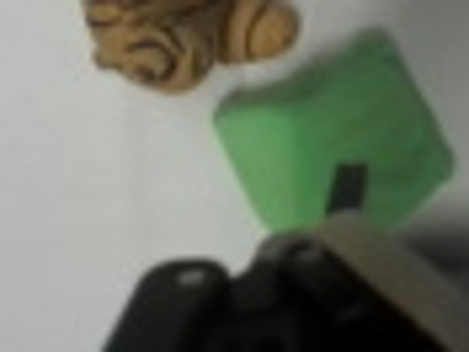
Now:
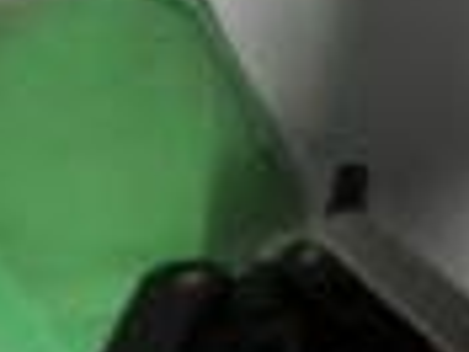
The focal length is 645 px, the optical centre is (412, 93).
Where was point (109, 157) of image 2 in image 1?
[370, 132]
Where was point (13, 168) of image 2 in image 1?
[336, 137]
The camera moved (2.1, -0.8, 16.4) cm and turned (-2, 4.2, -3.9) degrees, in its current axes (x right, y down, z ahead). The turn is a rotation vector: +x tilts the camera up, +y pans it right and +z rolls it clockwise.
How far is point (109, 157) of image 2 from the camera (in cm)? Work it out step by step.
In image 1: (370, 132)
Lens distortion: small
Corrected for the turn = (370, 132) rotated by (2, -4.2, 3.9) degrees = (321, 105)
Disparity in x = 321 - 109 = 212 px
Pixels from centre = 321 - 412 = -91 px
Depth = (focal length * move right - pixels from centre * move ahead) / disparity = (645 * 2.1 - (-91) * 16.4) / 212 = (1354.5 - (-1492.4)) / 212 = 2846.9 / 212 = 13.4 cm
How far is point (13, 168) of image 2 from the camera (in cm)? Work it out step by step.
In image 1: (336, 137)
Lens distortion: small
Corrected for the turn = (336, 137) rotated by (2, -4.2, 3.9) degrees = (286, 108)
Disparity in x = 286 - 13 = 273 px
Pixels from centre = 286 - 412 = -126 px
Depth = (focal length * move right - pixels from centre * move ahead) / disparity = (645 * 2.1 - (-126) * 16.4) / 273 = (1354.5 - (-2066.4)) / 273 = 3420.9 / 273 = 12.5 cm
